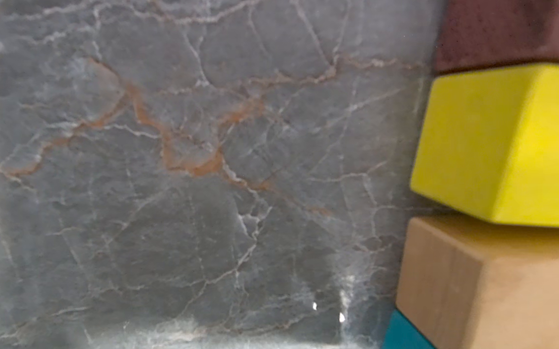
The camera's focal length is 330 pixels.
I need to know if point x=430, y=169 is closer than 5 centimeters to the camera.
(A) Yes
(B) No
(B)
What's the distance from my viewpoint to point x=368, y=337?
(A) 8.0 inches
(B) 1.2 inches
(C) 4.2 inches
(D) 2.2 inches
(C)
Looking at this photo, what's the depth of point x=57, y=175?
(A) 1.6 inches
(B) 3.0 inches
(B)
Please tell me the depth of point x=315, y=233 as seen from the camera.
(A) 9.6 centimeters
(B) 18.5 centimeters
(A)
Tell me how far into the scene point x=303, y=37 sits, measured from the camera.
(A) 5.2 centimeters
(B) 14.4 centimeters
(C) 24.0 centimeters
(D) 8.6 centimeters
(D)
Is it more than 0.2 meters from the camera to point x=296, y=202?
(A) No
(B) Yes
(A)
